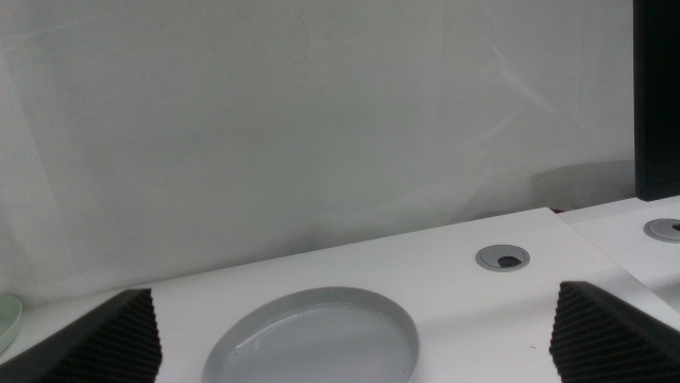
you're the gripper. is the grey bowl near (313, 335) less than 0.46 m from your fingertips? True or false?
True.
